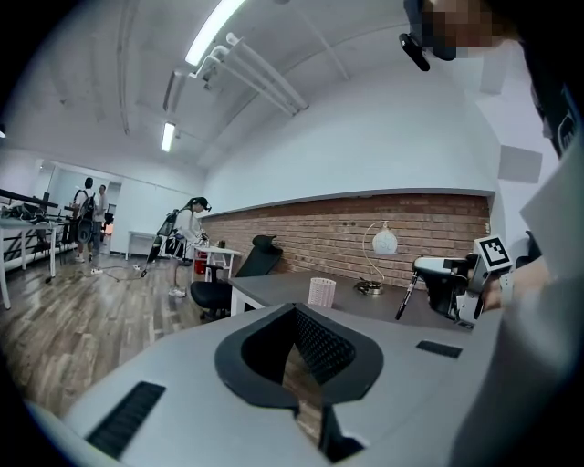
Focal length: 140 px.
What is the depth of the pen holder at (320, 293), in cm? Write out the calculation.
Actual size ≈ 8.3 cm
Edge pixels: (309, 290), (334, 294)
Size in pixels = √((334 − 309)² + (294 − 290)²) = 25 px
Depth = focal length × actual size ÷ size in pixels = 140 × 8.3 ÷ 25 = 46.5 cm
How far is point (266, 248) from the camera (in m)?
1.44
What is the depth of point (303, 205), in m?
1.47
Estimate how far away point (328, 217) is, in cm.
126.4
